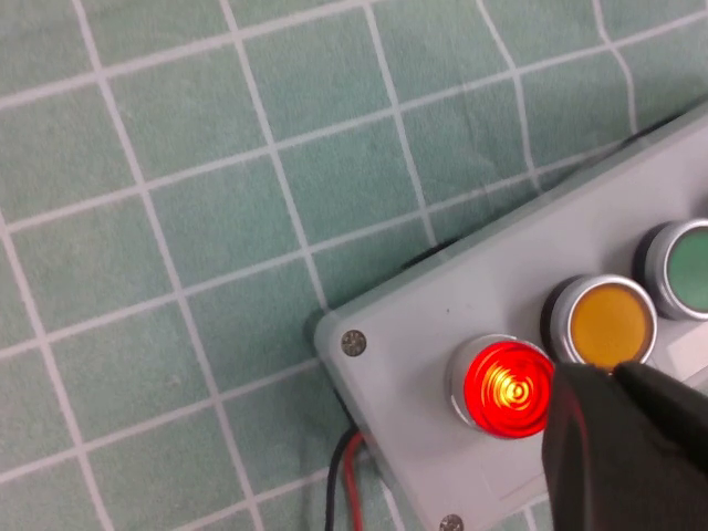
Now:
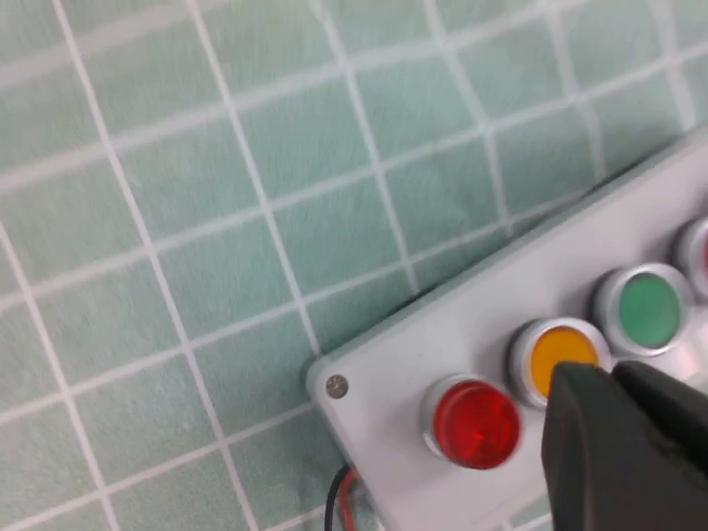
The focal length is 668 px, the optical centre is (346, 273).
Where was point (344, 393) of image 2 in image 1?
[362, 350]
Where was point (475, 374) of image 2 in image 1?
[509, 334]
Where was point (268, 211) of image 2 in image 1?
[274, 151]
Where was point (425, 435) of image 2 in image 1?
[452, 399]
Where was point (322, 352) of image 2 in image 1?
[329, 305]
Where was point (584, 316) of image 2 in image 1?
[631, 275]
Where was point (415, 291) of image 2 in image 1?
[433, 243]
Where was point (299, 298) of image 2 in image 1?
[305, 246]
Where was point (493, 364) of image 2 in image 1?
[530, 323]
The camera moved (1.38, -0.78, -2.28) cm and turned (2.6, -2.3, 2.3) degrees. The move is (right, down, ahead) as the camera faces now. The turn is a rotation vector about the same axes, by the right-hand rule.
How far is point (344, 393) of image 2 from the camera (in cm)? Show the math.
In image 1: (362, 350)
Lens distortion: small
Corrected for the turn = (362, 350) rotated by (-2.6, 2.3, -2.3) degrees = (393, 380)
Shift in x = 393 - 344 = 49 px
Pixels from centre = 393 - 346 = 47 px
Depth = (focal length · move right - pixels from centre · move ahead) / shift = (668 · 1.38 - 47 · (-2.28)) / 49 = (921.84 - (-107.16)) / 49 = 1029 / 49 = 21.0 cm
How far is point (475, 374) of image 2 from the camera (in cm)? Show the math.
In image 1: (509, 334)
Lens distortion: small
Corrected for the turn = (509, 334) rotated by (-2.6, 2.3, -2.3) degrees = (542, 358)
Shift in x = 542 - 475 = 67 px
Pixels from centre = 542 - 346 = 196 px
Depth = (focal length · move right - pixels from centre · move ahead) / shift = (668 · 1.38 - 196 · (-2.28)) / 67 = (921.84 - (-446.88)) / 67 = 1368.72 / 67 = 20.4 cm
